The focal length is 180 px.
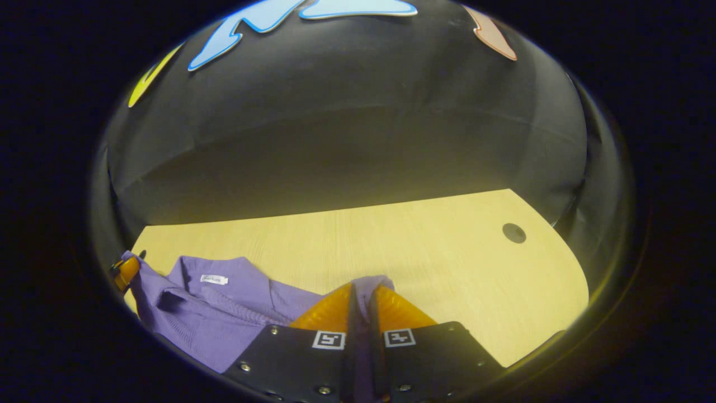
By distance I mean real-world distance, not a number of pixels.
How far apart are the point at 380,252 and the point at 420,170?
0.524ft

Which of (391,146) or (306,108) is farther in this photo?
(391,146)

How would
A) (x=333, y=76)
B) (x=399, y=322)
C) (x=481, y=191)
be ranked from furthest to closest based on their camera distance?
(x=481, y=191), (x=333, y=76), (x=399, y=322)

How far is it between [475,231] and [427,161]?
0.490 feet

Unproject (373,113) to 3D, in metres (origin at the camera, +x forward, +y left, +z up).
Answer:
(0.203, -0.019, 0.135)

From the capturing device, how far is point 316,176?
0.259m

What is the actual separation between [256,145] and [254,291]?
0.218m

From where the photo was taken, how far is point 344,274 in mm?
203

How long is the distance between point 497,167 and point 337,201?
340 millimetres

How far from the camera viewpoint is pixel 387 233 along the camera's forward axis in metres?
0.258

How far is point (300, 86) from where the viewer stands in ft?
0.540

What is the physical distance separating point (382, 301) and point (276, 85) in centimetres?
27.6

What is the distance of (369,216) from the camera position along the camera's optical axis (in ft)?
0.957

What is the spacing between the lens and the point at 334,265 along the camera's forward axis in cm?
21.5

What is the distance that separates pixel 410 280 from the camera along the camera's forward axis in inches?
7.39

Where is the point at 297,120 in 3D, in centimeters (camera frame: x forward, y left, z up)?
(19.7, 7.8, 12.4)

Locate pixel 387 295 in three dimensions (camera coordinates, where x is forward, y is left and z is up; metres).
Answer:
(0.118, -0.022, -0.076)

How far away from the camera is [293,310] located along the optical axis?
155mm

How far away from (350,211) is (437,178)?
0.542ft

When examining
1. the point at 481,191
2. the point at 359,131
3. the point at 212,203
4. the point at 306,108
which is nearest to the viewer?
the point at 306,108

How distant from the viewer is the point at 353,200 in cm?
30.0

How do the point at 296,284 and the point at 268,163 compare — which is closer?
the point at 296,284

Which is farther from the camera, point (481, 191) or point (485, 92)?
point (481, 191)
